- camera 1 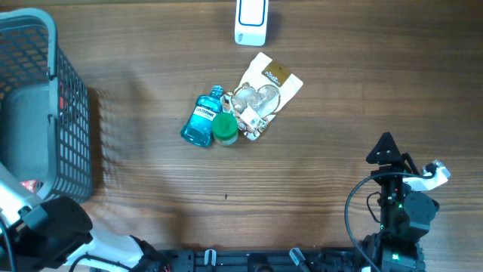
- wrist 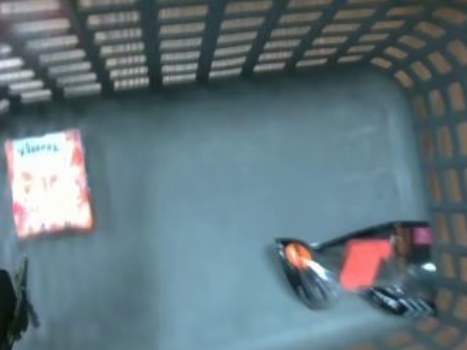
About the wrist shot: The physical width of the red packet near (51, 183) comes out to 5.1cm.
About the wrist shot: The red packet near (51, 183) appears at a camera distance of 32.2cm.
